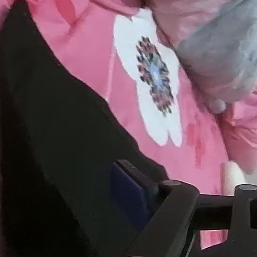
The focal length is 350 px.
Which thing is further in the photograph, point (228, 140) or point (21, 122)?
point (228, 140)

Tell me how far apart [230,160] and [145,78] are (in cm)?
61.2

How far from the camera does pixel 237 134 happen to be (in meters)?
0.964

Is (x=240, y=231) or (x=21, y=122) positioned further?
(x=21, y=122)

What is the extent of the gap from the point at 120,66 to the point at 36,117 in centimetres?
23.7

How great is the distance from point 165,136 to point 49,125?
316mm

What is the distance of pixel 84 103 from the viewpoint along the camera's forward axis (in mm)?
280

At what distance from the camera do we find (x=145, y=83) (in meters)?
0.502

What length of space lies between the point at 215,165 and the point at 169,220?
77.8 centimetres

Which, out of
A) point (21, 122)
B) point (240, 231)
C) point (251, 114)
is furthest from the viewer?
point (251, 114)

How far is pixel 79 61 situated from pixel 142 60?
0.655 feet

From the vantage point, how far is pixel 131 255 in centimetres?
7.1

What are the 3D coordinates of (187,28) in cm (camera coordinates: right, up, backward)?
(11.6, 17.8, -62.1)

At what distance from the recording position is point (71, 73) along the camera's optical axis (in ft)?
1.023

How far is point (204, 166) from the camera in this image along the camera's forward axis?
718 millimetres

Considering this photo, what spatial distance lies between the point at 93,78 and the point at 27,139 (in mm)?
163

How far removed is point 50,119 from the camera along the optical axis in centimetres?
22.9

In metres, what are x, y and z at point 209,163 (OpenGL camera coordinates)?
(0.187, -0.081, -0.774)

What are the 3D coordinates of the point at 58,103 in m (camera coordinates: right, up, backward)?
(-0.050, 0.018, -0.245)

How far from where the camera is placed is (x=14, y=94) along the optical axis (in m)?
0.209

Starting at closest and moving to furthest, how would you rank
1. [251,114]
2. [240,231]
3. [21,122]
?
[240,231] → [21,122] → [251,114]

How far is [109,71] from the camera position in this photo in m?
0.400
